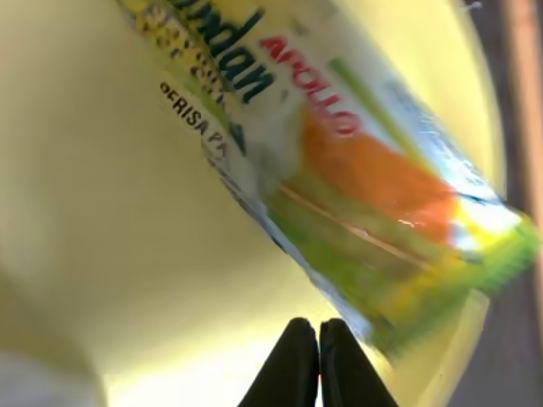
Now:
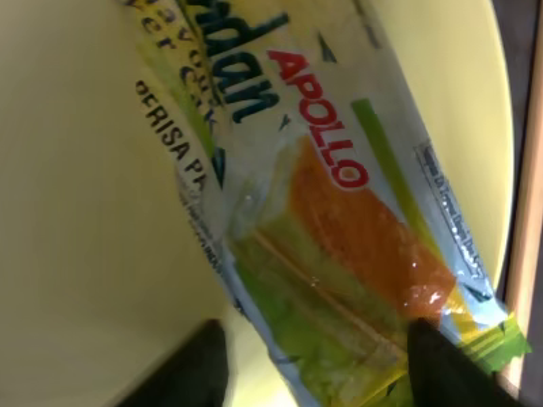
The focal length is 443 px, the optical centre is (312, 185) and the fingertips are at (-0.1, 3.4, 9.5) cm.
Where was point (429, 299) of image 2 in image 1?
[429, 212]
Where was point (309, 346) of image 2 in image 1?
[343, 269]
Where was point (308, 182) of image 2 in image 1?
[314, 137]
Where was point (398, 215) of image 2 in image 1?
[394, 147]
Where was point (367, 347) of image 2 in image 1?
[393, 264]
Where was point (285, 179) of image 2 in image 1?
[295, 140]
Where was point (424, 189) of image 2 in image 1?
[408, 119]
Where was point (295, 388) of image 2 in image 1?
[336, 301]
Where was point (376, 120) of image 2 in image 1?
[353, 72]
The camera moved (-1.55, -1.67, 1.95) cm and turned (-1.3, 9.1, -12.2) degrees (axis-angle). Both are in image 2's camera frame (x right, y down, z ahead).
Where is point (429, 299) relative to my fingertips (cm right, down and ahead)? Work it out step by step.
Match in image 1: (429, 212)
Lens distortion: small
Without the rotation = (429, 212) rotated by (1.3, -9.1, 12.2) degrees = (350, 217)
Shift in y = 217 - 299 = -82 px
Pixels from centre = 217 - 185 = 32 px
Depth = (focal length · move down - pixels from centre · move ahead) / shift = (443 · (-1.67) - 32 · 1.95) / (-82) = (-739.81 - 62.4) / (-82) = -802.21 / (-82) = 9.8 cm
Right of the camera = (x - centre x) · depth / focal length = (429 - 312) · 9.8 / 443 = 2.6 cm
Down from the camera = (y - centre y) · depth / focal length = (299 - 185) · 9.8 / 443 = 2.5 cm
Offset = (right, down, depth) - fingertips = (2.6, 2.5, 9.8) - (-0.1, 3.4, 9.5) = (2.7, -0.9, 0.3) cm
Between the fingers? maybe
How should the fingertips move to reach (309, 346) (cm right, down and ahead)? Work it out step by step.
Match in image 1: (343, 269)
Lens distortion: small
Without the rotation = (343, 269) rotated by (1.3, -9.1, 12.2) degrees = (256, 256)
Shift in y = 256 - 346 = -90 px
Pixels from centre = 256 - 185 = 71 px
Depth = (focal length · move down - pixels from centre · move ahead) / shift = (443 · (-1.67) - 71 · 1.95) / (-90) = (-739.81 - 138.45) / (-90) = -878.26 / (-90) = 9.8 cm
Right of the camera = (x - centre x) · depth / focal length = (309 - 312) · 9.8 / 443 = -0.1 cm
Down from the camera = (y - centre y) · depth / focal length = (346 - 185) · 9.8 / 443 = 3.6 cm
Offset = (right, down, depth) - fingertips = (-0.1, 3.6, 9.8) - (-0.1, 3.4, 9.5) = (0.0, 0.2, 0.3) cm
Between the fingers? yes
